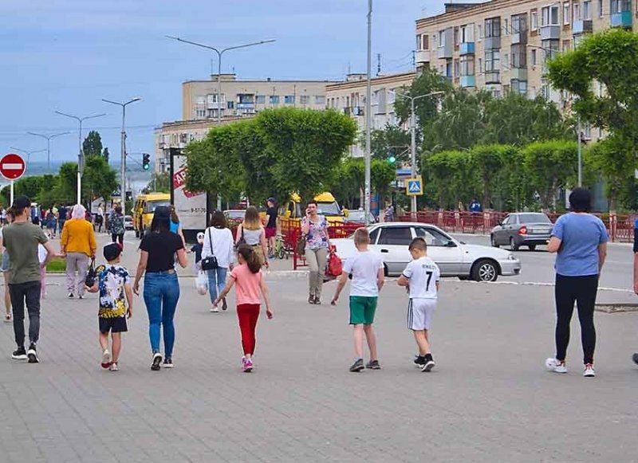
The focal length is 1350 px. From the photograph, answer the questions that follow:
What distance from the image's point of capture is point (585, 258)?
13.7 metres

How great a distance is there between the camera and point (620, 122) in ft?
80.8

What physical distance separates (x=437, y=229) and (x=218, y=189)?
26.1 m

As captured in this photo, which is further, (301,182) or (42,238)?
(301,182)

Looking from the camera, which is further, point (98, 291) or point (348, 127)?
point (348, 127)

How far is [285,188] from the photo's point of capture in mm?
49656

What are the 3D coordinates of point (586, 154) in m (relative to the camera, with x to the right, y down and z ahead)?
(12.95, -3.70, 65.25)

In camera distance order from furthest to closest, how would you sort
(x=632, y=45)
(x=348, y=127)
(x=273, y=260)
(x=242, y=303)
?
(x=348, y=127), (x=273, y=260), (x=632, y=45), (x=242, y=303)

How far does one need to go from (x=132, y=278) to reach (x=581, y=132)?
4482 cm

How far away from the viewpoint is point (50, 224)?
64.7 m

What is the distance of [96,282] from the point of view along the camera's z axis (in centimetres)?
1458

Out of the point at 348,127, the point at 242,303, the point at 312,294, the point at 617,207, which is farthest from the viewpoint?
the point at 617,207

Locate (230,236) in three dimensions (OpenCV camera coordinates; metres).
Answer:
(-1.44, 0.08, 22.00)

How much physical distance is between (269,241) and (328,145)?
13.0 m

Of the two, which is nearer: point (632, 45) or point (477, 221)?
point (632, 45)

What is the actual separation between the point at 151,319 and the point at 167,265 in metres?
0.60

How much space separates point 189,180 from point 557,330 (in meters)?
40.2

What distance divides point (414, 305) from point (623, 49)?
15962 millimetres

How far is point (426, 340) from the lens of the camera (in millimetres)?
14359

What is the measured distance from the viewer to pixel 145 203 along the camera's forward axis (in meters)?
64.0

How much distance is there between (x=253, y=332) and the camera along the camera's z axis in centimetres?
1432

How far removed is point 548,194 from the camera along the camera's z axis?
71.3 m

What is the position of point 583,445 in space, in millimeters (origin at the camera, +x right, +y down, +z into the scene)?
(1901, 1542, 9695)
